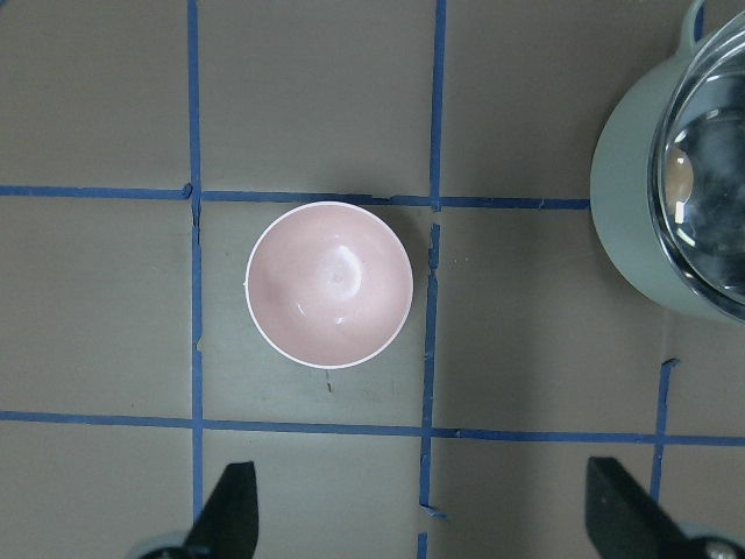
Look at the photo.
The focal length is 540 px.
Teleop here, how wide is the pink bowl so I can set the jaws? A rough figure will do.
around 15 cm
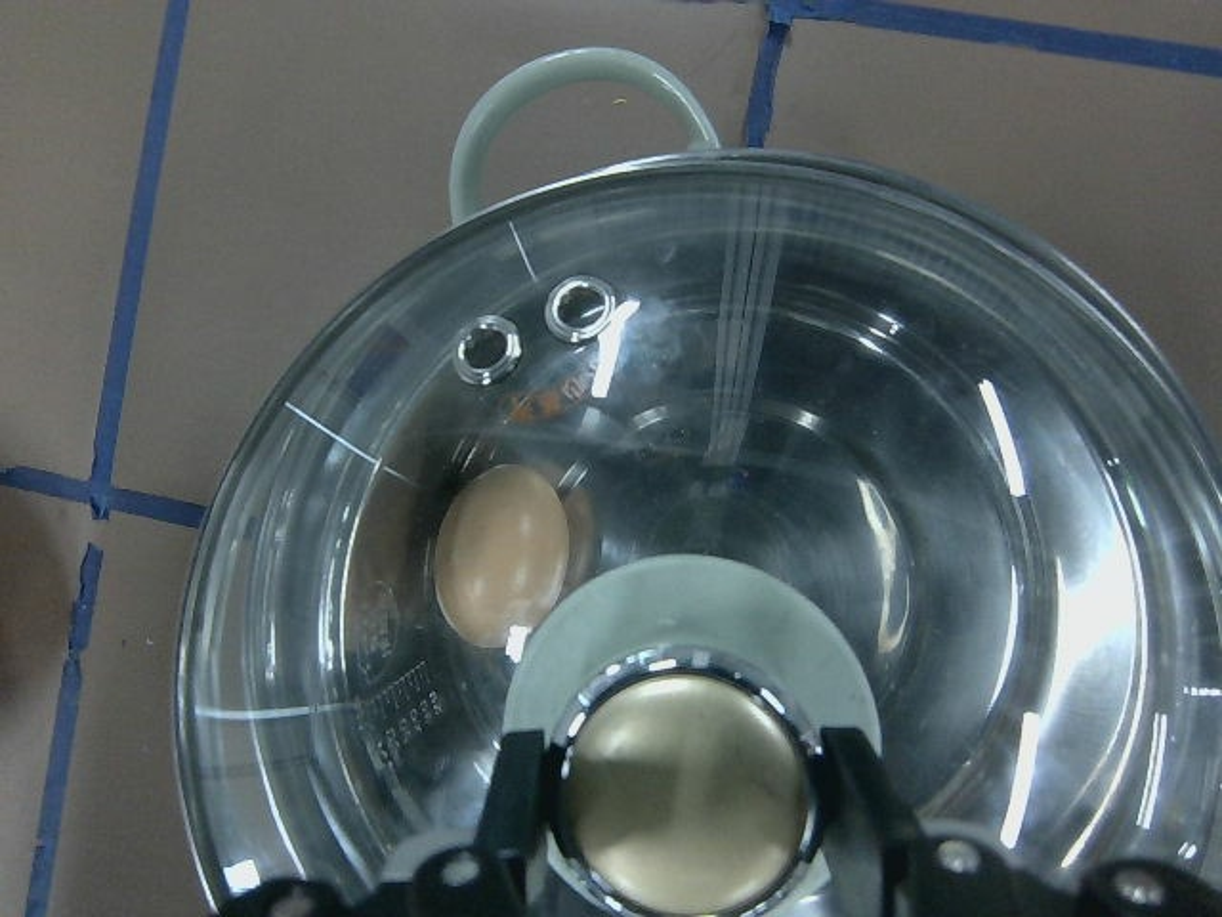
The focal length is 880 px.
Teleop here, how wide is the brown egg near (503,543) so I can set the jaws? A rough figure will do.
around 4 cm
